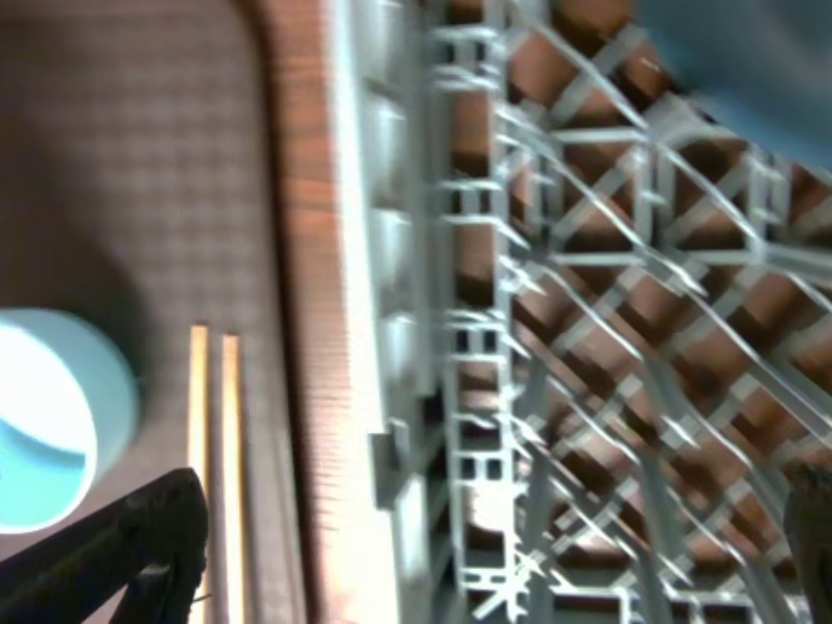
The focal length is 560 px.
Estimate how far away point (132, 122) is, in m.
0.291
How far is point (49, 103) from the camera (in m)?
0.295
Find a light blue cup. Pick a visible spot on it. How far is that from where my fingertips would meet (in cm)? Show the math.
Where the fingertips would meet: pixel (499, 515), depth ≈ 9.5 cm
Light blue cup: pixel (42, 375), depth ≈ 32.2 cm
Ahead = object depth − fingertip depth = 32.2 − 9.5 = 22.7 cm
Right of the fingertips ≈ -26.5 cm
Down from the fingertips ≈ 0.4 cm
Total distance = √(ahead² + right² + down²) = √(22.7² + (-26.5)² + 0.4²) = 34.9 cm
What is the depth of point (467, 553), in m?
0.308
